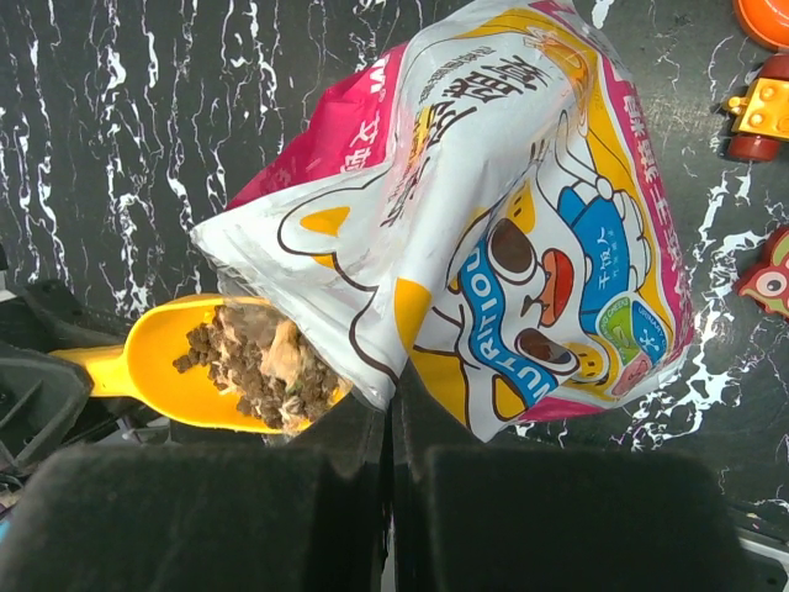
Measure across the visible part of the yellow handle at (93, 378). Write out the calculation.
True span: about 2.6 cm
Opposite edges: (91, 347), (95, 397)
Span in pixels = sqrt((95 - 91)^2 + (397 - 347)^2) = 50 px
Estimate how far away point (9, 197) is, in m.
0.631
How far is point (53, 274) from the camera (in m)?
0.640
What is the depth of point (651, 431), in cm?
40.9
